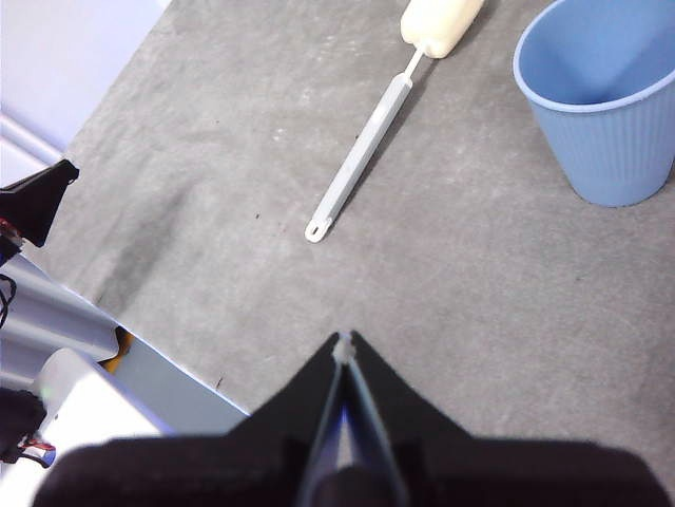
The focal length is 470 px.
Relative to the camera, is the spot at pixel x=259, y=412 nearer than the spot at pixel x=240, y=244? Reply YES or NO. Answer: YES.
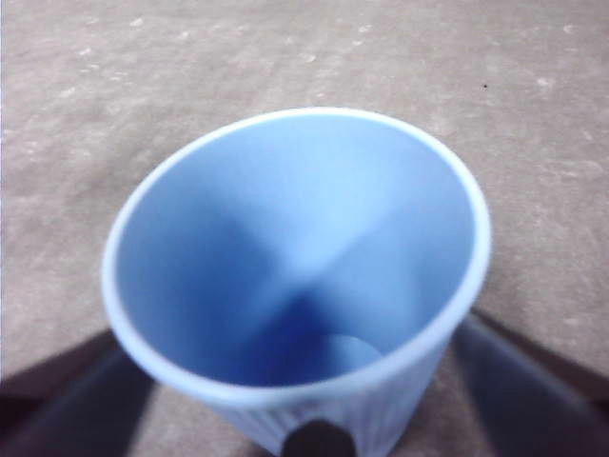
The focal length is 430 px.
Relative to the camera, is the cup at x=295, y=257 nearer than the spot at pixel x=383, y=397? Reply YES or NO. Answer: NO.
